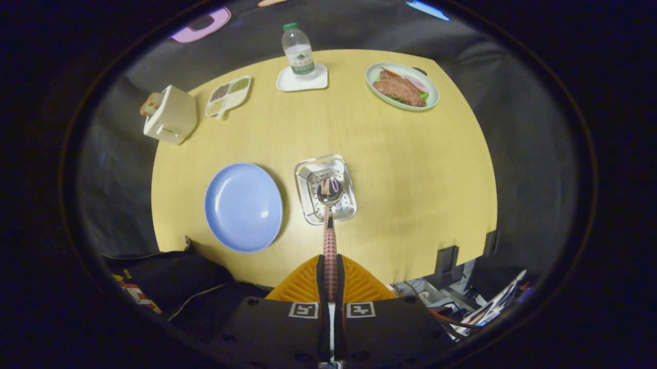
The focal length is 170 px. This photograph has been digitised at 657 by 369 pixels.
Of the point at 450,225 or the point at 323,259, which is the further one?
the point at 450,225

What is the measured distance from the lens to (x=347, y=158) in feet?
1.08

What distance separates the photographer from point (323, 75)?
346 mm

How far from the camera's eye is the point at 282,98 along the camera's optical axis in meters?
0.36

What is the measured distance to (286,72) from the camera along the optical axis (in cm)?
35.8

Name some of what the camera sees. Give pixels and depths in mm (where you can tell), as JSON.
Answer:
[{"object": "water bottle", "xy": [298, 50]}, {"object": "divided dish", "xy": [228, 96], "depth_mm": 350}, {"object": "toaster", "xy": [171, 114]}, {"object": "wire cutlery holder", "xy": [307, 198]}, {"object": "blue plate", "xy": [243, 206], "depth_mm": 329}, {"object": "spoon", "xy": [329, 225]}]

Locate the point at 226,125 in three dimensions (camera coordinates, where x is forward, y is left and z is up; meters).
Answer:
(0.359, 0.286, 0.204)

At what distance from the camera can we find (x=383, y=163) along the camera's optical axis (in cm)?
32.1

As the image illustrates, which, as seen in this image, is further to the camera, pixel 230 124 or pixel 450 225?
pixel 230 124

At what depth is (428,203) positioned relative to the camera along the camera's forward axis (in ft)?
1.00

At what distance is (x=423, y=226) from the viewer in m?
0.30

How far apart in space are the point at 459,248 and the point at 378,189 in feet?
0.86

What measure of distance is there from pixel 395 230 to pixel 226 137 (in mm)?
473

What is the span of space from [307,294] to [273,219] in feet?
0.84

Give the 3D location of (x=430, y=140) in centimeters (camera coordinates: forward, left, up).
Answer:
(31.8, -22.3, 13.2)

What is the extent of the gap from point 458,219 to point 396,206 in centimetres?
16.4

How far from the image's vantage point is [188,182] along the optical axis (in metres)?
0.35
